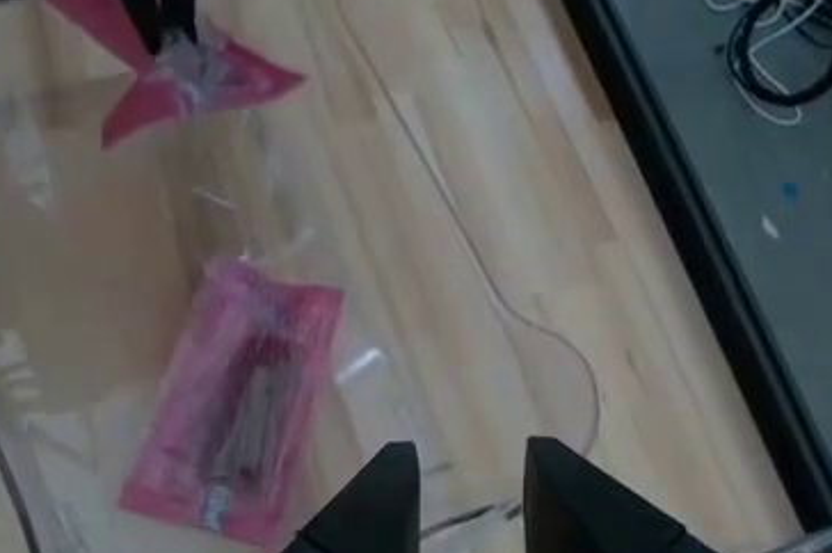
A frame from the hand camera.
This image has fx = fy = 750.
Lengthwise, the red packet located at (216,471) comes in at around 4 inches.
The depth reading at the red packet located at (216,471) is 11 inches.
